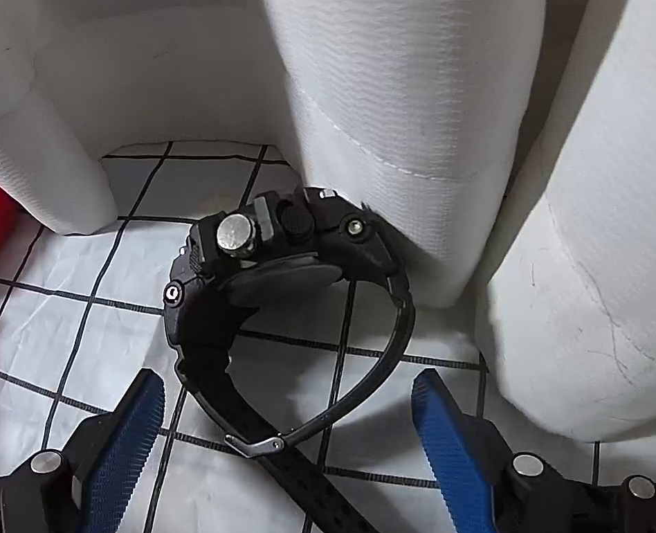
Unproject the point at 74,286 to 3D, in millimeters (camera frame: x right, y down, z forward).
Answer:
(-99, 7, 146)

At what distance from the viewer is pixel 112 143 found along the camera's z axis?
0.617 feet

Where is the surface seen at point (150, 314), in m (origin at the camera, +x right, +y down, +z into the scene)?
(-0.062, 0.017, 0.139)

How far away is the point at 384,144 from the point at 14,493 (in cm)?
10.0

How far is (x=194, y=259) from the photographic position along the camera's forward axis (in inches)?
4.10

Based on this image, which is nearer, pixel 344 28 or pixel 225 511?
pixel 344 28

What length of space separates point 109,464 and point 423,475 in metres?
0.088

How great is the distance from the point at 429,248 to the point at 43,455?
10.1cm

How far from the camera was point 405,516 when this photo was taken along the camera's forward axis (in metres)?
0.109

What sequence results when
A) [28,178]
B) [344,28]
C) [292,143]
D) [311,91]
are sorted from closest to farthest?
[344,28] → [311,91] → [28,178] → [292,143]

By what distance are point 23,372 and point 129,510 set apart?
0.223ft

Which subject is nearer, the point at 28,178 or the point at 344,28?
the point at 344,28

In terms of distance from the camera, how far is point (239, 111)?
165 mm

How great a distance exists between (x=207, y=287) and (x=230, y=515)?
6.8 cm

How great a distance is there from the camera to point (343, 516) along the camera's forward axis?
0.100 meters

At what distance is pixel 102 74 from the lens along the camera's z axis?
153 mm

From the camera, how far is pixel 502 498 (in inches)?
2.73

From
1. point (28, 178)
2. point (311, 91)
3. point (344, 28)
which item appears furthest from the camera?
point (28, 178)

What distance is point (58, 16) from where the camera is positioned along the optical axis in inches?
4.99

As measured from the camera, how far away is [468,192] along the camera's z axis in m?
0.087

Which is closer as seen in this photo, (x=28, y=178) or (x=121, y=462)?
(x=121, y=462)

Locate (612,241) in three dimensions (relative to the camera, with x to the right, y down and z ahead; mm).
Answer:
(52, -5, 65)

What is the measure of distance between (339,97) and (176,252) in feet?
0.311
